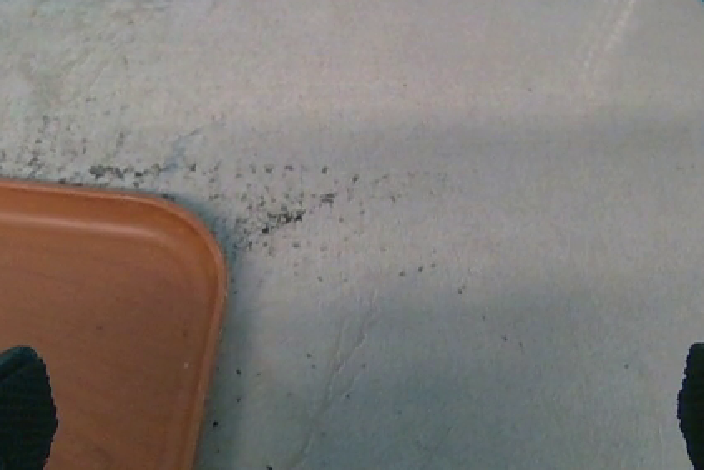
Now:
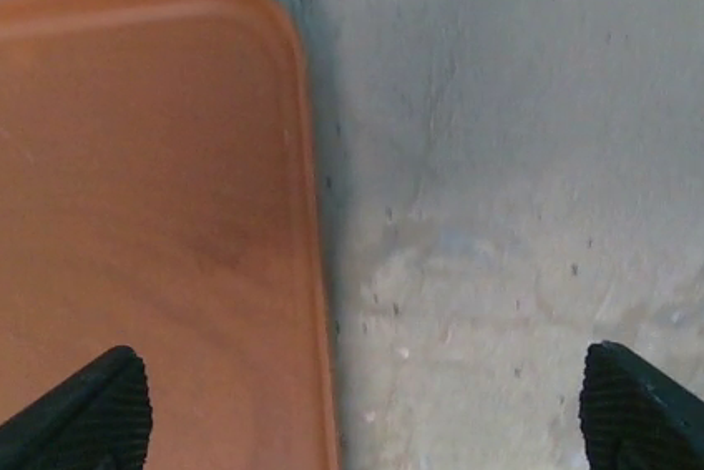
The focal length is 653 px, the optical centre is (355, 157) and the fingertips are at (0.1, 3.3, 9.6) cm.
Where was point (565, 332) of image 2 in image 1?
out of view
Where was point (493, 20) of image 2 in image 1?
[404, 303]
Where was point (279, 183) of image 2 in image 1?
[163, 412]
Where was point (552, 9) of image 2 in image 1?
[457, 304]
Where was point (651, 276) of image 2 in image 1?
out of view
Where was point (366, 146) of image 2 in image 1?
[261, 395]
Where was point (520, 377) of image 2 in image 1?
out of view
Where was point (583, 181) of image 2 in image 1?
out of view
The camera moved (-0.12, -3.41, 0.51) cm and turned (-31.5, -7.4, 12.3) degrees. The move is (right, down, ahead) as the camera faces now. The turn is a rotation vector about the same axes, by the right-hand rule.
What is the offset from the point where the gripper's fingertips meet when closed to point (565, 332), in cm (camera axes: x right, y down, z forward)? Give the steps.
Match in image 1: out of view, so can't triangulate
Depth: about 17.3 cm
Right of the camera = (x - centre x) * depth / focal length = (565 - 355) * 17.3 / 653 = 5.6 cm
Down from the camera = (y - centre y) * depth / focal length = (332 - 157) * 17.3 / 653 = 4.6 cm
From the fingertips = (right, down, depth) - fingertips = (5.6, 4.6, 17.3) - (0.1, 3.3, 9.6) = (5.5, 1.3, 7.7) cm
Would the fingertips close on that exact spot? no
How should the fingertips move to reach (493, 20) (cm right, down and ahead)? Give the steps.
Match in image 1: (404, 303)
Lens distortion: small
Corrected for the turn = (404, 303) rotated by (31.5, 7.4, -12.3) degrees = (486, -90)
Shift in y = -90 - 20 = -110 px
Pixels from centre = -90 - 157 = -247 px
Depth = (focal length * move down - pixels from centre * move ahead) / shift = (653 * (-3.41) - (-247) * 0.51) / (-110) = (-2226.73 - (-125.97)) / (-110) = -2100.76 / (-110) = 19.1 cm
Right of the camera = (x - centre x) * depth / focal length = (493 - 355) * 19.1 / 653 = 4.0 cm
Down from the camera = (y - centre y) * depth / focal length = (20 - 157) * 19.1 / 653 = -4.0 cm
From the fingertips = (right, down, depth) - fingertips = (4.0, -4.0, 19.1) - (0.1, 3.3, 9.6) = (3.9, -7.3, 9.5) cm
Would the fingertips close on that exact spot? no
